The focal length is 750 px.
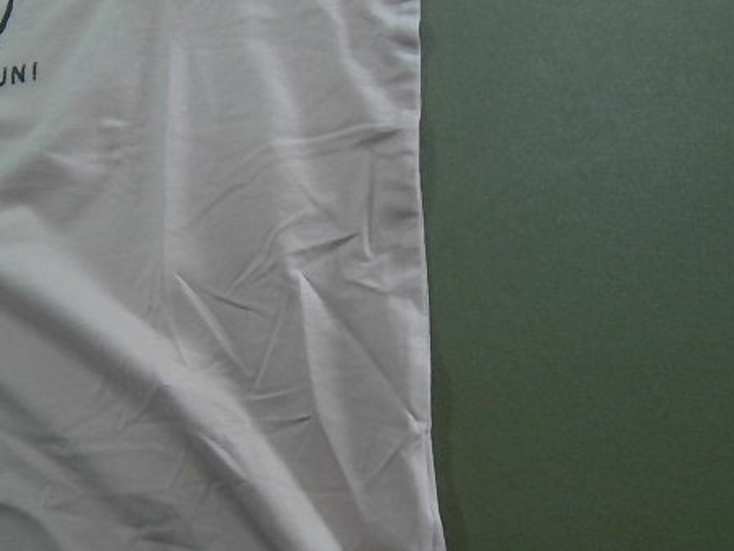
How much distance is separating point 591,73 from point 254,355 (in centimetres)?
17.0

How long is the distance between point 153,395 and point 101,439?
2.8 cm

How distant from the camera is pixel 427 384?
271mm

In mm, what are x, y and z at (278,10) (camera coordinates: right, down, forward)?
(-39, -117, 336)

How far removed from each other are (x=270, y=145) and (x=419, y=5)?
8.6 cm

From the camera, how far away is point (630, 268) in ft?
0.881

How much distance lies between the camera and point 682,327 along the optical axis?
259 millimetres

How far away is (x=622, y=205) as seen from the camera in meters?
0.276

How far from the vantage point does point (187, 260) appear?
309 millimetres

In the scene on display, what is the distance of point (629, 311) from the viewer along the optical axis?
0.264 m

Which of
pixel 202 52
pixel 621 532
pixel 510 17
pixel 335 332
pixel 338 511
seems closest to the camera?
pixel 621 532

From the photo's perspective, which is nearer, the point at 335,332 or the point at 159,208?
the point at 335,332

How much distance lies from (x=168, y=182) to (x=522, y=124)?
0.148m

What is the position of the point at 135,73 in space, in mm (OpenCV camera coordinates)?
(-104, -90, 341)

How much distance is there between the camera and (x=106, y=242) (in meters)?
0.321

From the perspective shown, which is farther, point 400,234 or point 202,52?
point 202,52

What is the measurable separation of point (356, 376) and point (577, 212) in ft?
0.335

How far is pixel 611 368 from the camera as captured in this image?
26.0cm

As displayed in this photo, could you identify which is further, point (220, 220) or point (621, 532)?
point (220, 220)

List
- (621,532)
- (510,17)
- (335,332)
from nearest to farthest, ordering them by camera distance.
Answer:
(621,532), (335,332), (510,17)

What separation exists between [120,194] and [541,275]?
0.181 meters

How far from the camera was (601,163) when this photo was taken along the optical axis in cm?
28.2

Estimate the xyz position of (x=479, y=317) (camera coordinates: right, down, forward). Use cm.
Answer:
(4.2, 1.6, 27.7)
